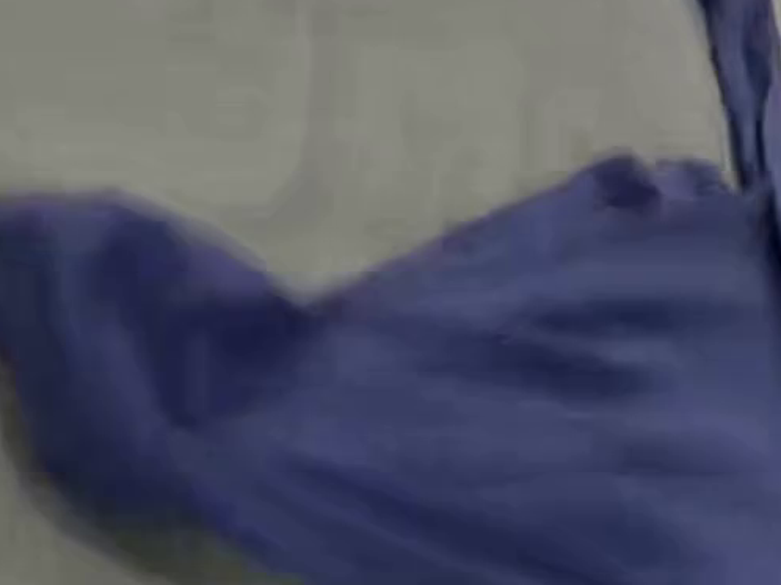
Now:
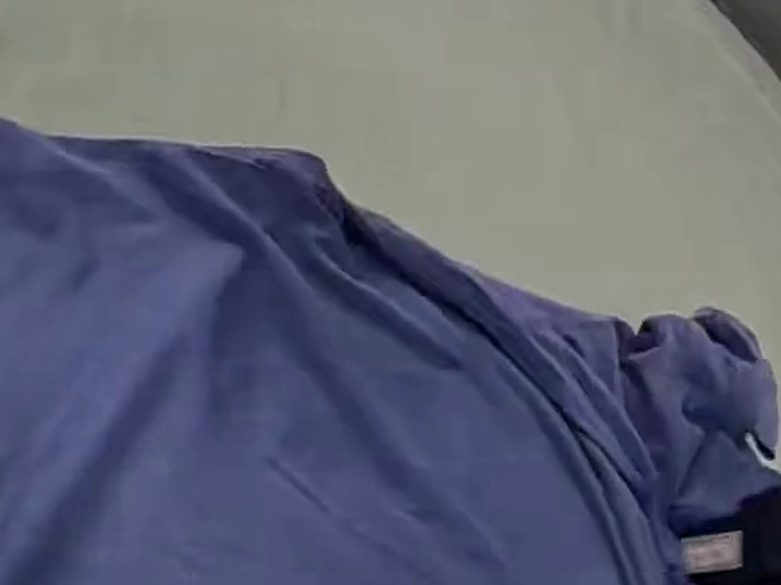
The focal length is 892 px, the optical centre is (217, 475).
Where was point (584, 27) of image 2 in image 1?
out of view
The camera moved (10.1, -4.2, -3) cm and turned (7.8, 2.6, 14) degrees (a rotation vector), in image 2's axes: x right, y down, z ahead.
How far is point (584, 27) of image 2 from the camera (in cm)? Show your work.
In image 1: out of view, so can't triangulate
Depth by eye ≈ 79.9 cm
